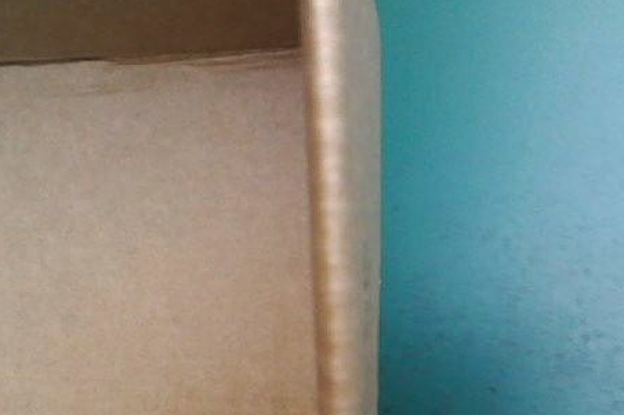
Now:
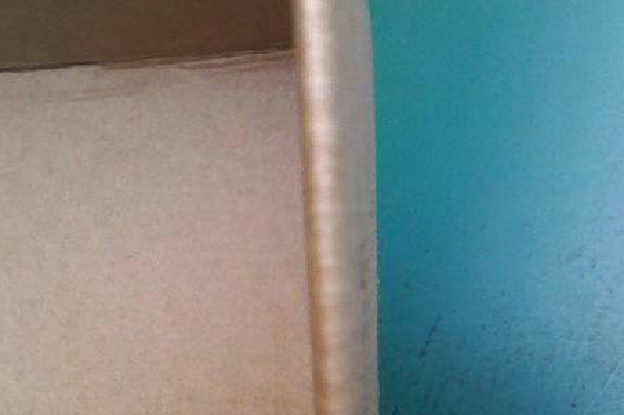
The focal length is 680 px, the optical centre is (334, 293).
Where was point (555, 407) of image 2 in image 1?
[476, 395]
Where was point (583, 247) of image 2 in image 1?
[497, 231]
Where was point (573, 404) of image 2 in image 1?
[493, 391]
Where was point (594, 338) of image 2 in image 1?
[511, 323]
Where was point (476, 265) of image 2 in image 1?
[393, 253]
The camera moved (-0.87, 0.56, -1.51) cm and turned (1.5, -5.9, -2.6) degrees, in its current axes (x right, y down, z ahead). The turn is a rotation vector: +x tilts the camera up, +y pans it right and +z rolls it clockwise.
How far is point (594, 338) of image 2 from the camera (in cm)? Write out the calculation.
In image 1: (511, 323)
Lens distortion: small
With the camera's turn undone = (511, 323) rotated by (-1.5, 5.9, 2.6) degrees = (586, 352)
Disparity in y = 352 - 338 = 14 px
Pixels from centre = 352 - 293 = 59 px
Depth = (focal length × move down - pixels from centre × move ahead) / disparity = (680 × 0.56 - 59 × (-1.51)) / 14 = (380.8 - (-89.09)) / 14 = 469.89 / 14 = 33.6 cm
